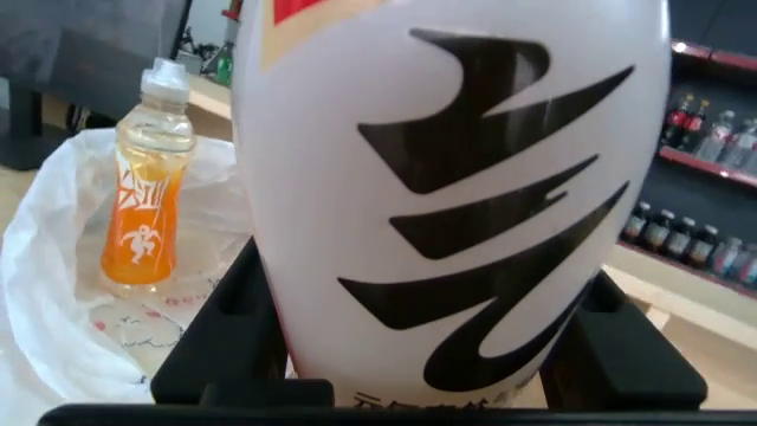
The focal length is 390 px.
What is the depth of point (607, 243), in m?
0.065
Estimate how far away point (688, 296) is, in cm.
37.8
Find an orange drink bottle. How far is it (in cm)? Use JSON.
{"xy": [148, 195], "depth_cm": 35.9}
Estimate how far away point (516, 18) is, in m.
0.046
